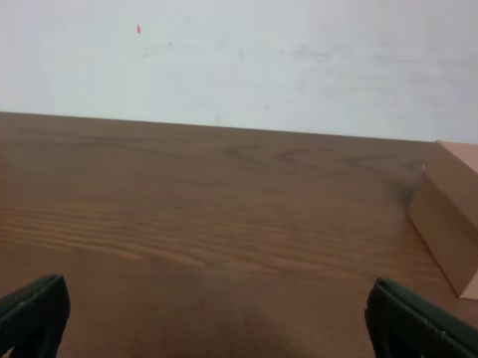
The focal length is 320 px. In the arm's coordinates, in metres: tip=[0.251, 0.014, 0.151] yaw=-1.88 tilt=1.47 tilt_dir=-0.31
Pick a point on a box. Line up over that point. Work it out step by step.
Box: pixel (471, 202)
Where the gripper would land: below the picture
Error right in the picture ~ 0.235 m
Error up in the picture ~ 0.172 m
Picture right, in the arm's axes = (cos(yaw), sin(yaw)) = (cos(-1.88), sin(-1.88)) = (-0.304, -0.953)
Picture up, in the arm's axes = (-sin(yaw), cos(yaw)) = (0.953, -0.304)
Move = error right * picture right + error up * picture up = 0.235 * (-0.304, -0.953) + 0.172 * (0.953, -0.304) = (0.092, -0.276) m
Goal = tip + move = (0.251, 0.014) + (0.092, -0.276) = (0.343, -0.262) m
Length of the move = sqrt(0.092**2 + (-0.276)**2) = 0.291 m
Already lined up (within 0.02 m)? 0.291 >= 0.02, so no
